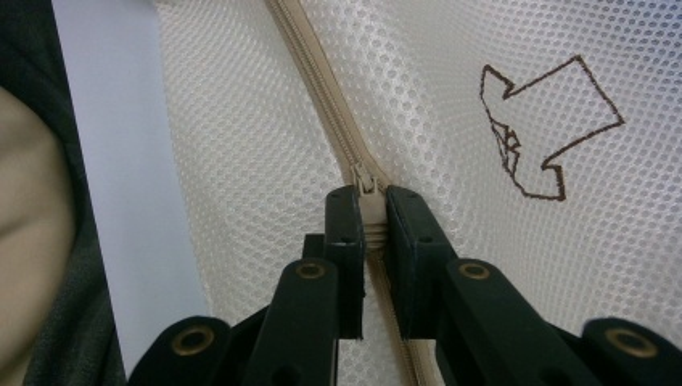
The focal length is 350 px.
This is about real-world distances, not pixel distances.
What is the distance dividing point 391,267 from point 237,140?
0.233 feet

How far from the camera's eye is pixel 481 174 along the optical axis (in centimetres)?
11.6

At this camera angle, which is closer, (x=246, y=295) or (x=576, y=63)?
(x=246, y=295)

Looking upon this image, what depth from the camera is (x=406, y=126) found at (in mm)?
96

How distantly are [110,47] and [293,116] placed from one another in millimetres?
119

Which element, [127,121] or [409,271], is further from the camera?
[127,121]

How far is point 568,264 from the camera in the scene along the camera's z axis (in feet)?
0.43

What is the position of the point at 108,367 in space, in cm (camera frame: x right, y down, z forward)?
(-12.7, 9.6, 19.1)

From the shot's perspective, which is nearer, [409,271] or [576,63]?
[409,271]

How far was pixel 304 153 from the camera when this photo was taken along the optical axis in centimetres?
11.2

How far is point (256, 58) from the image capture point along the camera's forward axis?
0.12 meters

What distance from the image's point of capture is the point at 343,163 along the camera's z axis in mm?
102

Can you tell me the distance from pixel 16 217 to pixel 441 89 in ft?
0.78

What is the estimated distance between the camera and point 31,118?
22.8 cm

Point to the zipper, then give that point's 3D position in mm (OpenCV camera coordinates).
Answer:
[314,65], at (-8, -37, 101)

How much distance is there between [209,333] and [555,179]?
0.474ft

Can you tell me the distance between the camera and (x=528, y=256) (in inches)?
5.16

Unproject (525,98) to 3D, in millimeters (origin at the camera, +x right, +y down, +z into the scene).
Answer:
(77, -39, 145)
